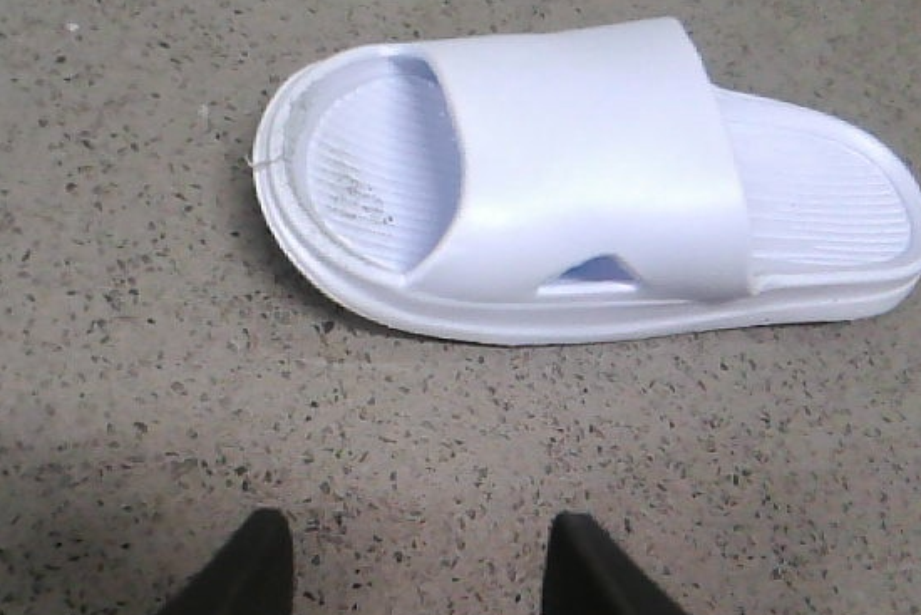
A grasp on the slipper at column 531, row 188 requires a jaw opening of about 9 centimetres.
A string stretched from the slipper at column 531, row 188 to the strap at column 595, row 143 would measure 2 centimetres.
